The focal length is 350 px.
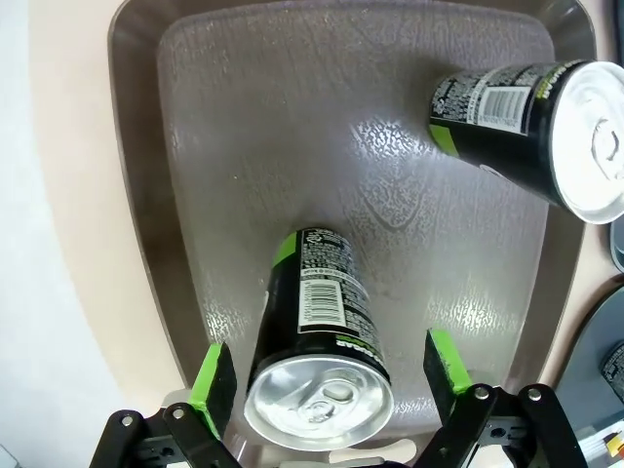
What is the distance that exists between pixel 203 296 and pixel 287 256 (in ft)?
0.286

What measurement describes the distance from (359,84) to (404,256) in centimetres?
11.0

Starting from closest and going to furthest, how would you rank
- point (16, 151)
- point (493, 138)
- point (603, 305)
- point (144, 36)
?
1. point (493, 138)
2. point (144, 36)
3. point (16, 151)
4. point (603, 305)

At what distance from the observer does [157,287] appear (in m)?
0.203

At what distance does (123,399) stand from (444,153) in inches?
13.72

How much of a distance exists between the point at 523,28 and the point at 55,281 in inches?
15.17

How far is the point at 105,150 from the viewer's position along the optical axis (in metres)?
0.195

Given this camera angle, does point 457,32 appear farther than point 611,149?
Yes

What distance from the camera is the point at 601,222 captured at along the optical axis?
0.283 ft

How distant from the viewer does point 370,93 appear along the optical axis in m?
0.182

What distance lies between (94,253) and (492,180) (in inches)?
10.96

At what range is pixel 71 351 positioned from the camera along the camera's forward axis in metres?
0.265

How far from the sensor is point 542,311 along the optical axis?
0.232m

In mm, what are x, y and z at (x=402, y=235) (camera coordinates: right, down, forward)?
(56, -2, 216)

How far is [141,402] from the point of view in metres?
0.288

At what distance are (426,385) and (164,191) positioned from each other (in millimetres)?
249

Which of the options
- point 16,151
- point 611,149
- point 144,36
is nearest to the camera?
point 611,149

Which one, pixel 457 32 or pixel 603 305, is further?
pixel 603 305

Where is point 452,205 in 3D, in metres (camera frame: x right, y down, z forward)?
(0.088, -0.021, 0.208)

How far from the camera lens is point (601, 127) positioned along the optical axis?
0.076 metres

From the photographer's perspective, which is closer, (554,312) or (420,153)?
(420,153)

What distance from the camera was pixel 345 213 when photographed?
0.689 ft

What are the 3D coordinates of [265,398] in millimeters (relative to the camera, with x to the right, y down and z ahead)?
(-16, 55, 112)
